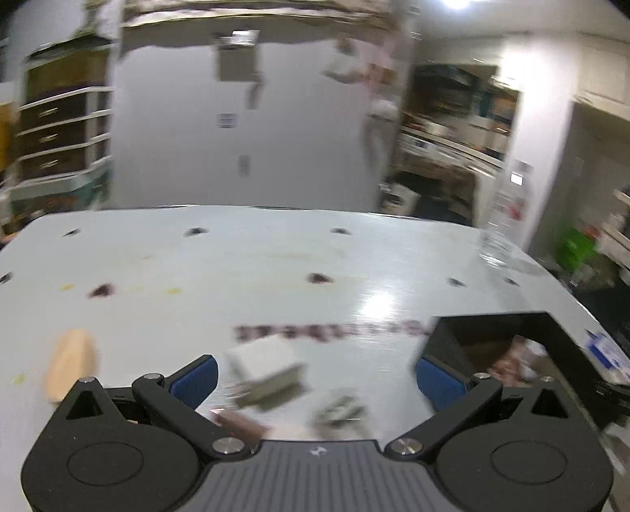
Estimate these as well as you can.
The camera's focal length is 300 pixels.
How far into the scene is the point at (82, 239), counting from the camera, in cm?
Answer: Roughly 40.2 cm.
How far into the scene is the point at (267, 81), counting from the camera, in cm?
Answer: Roughly 95.2 cm.
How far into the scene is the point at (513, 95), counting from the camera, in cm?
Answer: Roughly 160.8 cm.
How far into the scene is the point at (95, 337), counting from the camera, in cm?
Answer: Roughly 24.4 cm.
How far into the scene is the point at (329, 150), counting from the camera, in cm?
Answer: Roughly 113.2 cm.
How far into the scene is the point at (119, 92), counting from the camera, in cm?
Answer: Roughly 82.2 cm.
